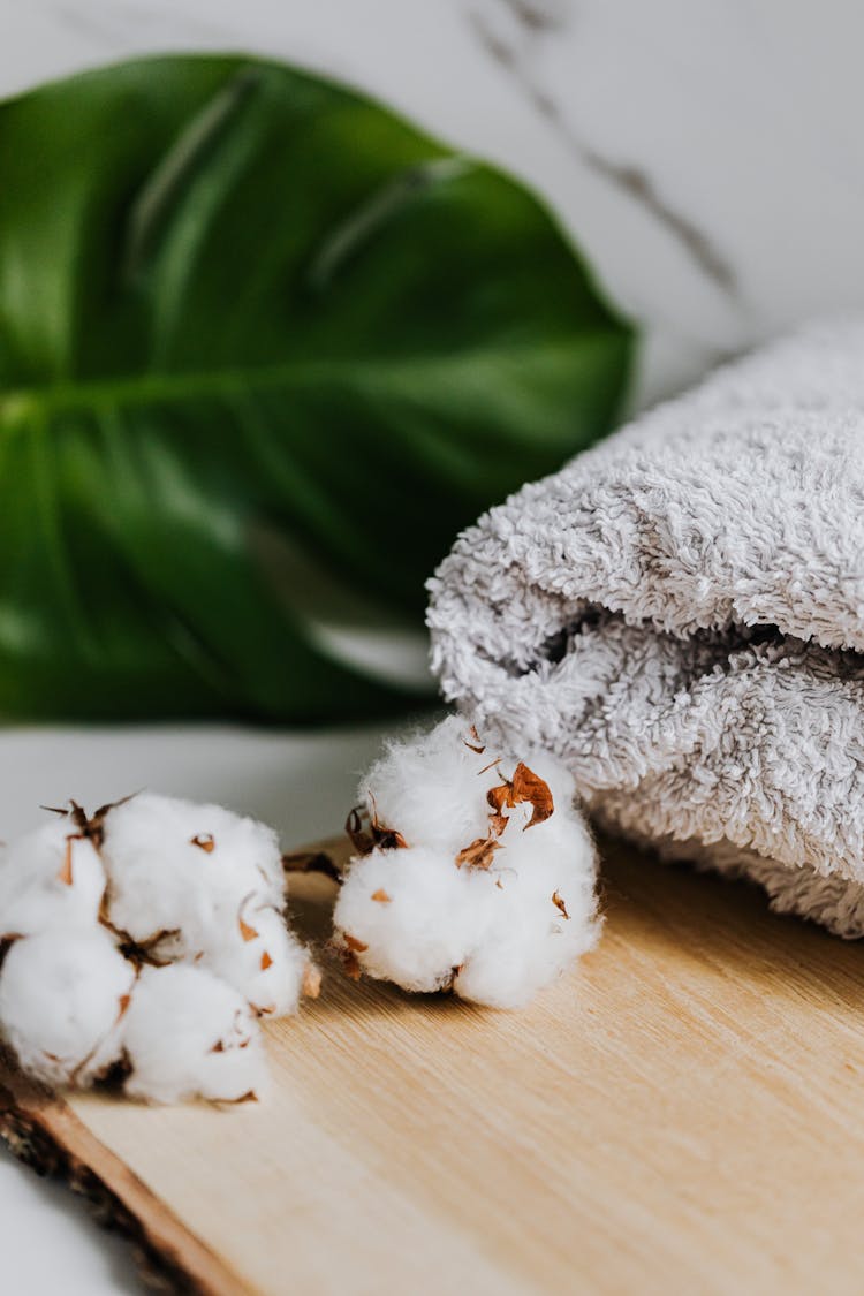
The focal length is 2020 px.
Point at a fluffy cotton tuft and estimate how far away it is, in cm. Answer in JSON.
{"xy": [469, 872], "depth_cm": 38.4}
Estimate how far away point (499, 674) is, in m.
0.41
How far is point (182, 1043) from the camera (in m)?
0.35
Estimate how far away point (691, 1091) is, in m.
0.37
